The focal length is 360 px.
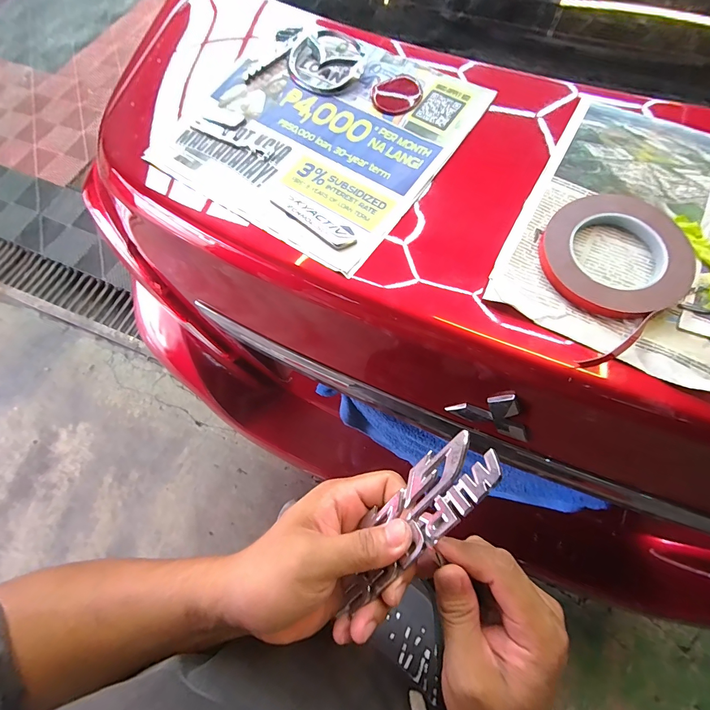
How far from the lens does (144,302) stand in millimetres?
829

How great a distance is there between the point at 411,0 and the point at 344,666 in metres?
0.710

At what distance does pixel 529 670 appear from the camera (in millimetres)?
200

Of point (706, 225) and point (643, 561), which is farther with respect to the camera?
point (643, 561)

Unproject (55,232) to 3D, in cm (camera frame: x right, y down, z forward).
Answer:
(-170.7, -69.7, 204.2)

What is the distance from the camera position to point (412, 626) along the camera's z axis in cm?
30.6

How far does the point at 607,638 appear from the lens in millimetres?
1156

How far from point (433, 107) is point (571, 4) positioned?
0.195 meters

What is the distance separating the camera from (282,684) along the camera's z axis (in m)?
0.243

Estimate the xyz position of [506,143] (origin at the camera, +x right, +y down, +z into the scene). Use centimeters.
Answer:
(16.3, -22.7, 38.4)

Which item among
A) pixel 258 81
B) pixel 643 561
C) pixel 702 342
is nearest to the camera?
pixel 702 342

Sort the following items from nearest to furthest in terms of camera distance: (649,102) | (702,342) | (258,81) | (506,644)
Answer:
1. (506,644)
2. (702,342)
3. (649,102)
4. (258,81)

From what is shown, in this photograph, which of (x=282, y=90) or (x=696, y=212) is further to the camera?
(x=282, y=90)

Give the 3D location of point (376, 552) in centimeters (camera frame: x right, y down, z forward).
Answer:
(1.3, 11.5, 20.9)

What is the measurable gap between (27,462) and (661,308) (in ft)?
6.808

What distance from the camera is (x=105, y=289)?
1843 millimetres

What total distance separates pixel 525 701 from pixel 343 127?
0.516 m

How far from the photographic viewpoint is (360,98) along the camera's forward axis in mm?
429

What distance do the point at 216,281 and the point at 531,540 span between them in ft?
3.419

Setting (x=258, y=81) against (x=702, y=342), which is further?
(x=258, y=81)

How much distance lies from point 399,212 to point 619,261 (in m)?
0.212

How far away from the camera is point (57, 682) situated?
24.2 centimetres

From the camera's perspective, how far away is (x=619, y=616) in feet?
3.804
